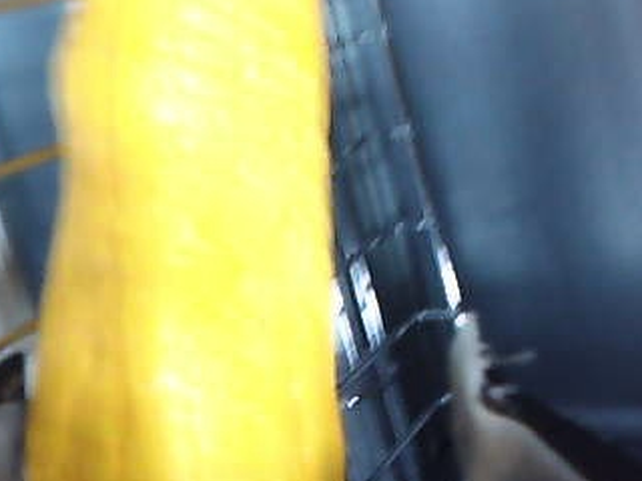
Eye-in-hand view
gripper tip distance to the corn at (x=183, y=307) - 1.0 in
